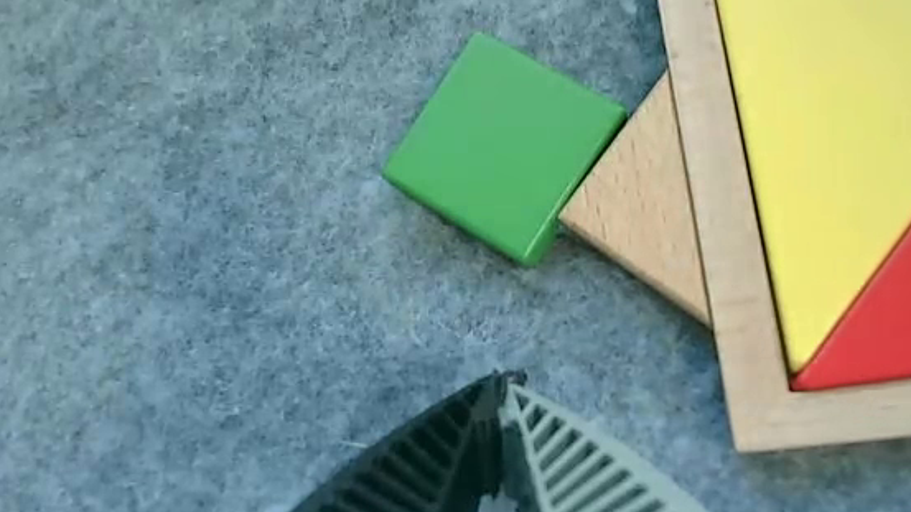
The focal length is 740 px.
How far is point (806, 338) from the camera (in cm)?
12.1
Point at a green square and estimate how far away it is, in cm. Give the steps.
Position in the image: (508, 135)
Edges: (456, 223), (548, 69)
Size in pixels = √((548 − 456)² + (223 − 69)²) = 179 px
Real size ≈ 3.4 cm
Depth = focal length × real size / size in pixels = 740 × 3.4 / 179 = 14.1 cm
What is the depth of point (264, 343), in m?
0.159
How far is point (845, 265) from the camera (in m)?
0.121
